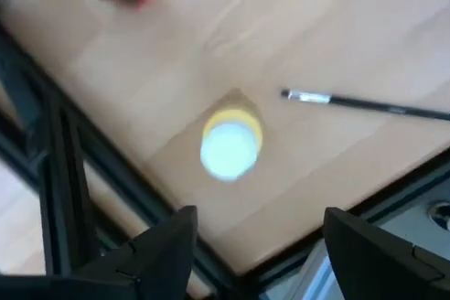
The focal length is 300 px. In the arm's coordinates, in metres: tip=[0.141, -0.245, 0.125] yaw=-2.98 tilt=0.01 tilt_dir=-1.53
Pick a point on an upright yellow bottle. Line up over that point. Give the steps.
Upright yellow bottle: pixel (231, 147)
Going straight down, the gripper lands at: (245, 134)
Gap right in the picture ≈ -0.010 m
Gap up in the picture ≈ 0.017 m, ignoring height (the point only appears below the landing spot because of the viewpoint)
Picture right, in the arm's axes = (cos(yaw), sin(yaw)) = (cos(-2.98), sin(-2.98)) = (-0.987, -0.161)
Picture up, in the arm's axes = (-sin(yaw), cos(yaw)) = (0.161, -0.987)
Move = gap right × picture right + gap up × picture up = -0.010 × (-0.987, -0.161) + 0.017 × (0.161, -0.987) = (0.013, -0.015) m
Target = tip + move = (0.141, -0.245) + (0.013, -0.015) = (0.154, -0.260) m
Distance to move = √(0.013² + (-0.015)²) = 0.01985 m
Already lined up (within 0.02 m)? 0.01985 < 0.02, so yes
